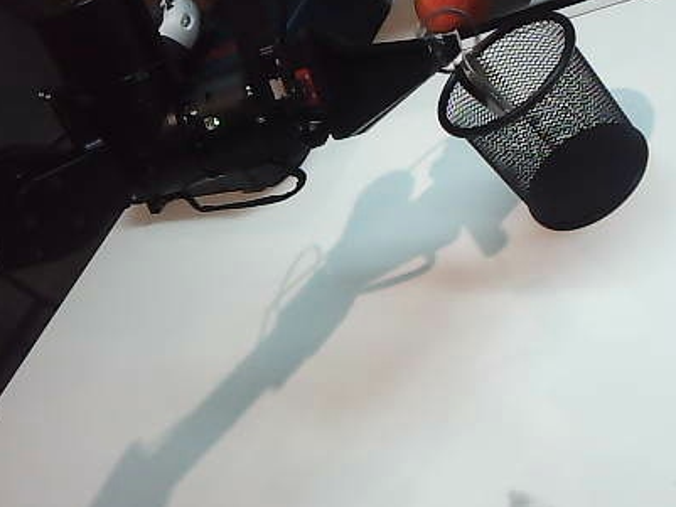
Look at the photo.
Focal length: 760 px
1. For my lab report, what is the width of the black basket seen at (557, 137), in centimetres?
7.9
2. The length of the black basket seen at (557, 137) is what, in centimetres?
12.9
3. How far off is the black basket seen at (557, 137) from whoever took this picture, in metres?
0.430
